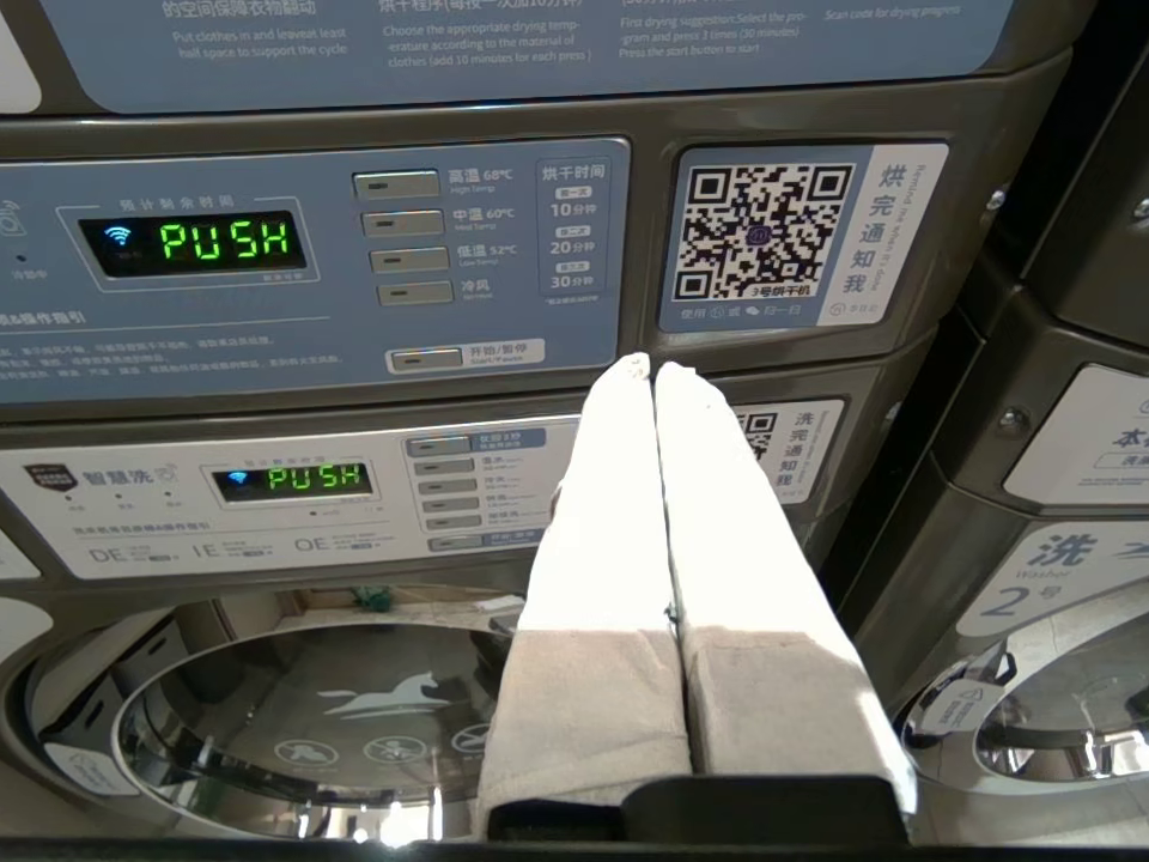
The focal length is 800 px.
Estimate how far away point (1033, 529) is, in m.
0.492
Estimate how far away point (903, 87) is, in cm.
26.4
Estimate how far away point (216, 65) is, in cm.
22.7
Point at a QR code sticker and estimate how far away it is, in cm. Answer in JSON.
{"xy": [763, 207], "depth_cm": 29.5}
